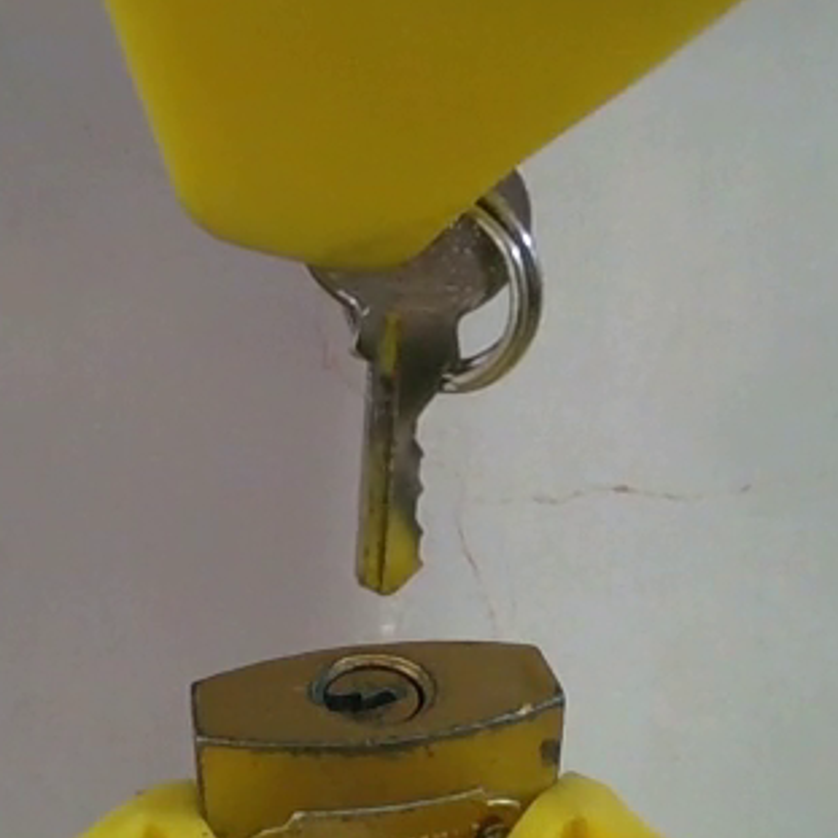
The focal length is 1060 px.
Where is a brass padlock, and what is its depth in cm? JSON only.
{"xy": [367, 777], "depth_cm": 7.9}
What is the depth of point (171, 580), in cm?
25.9
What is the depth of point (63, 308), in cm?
29.6
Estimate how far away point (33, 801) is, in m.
0.268
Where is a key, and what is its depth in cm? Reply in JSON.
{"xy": [405, 311], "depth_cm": 7.7}
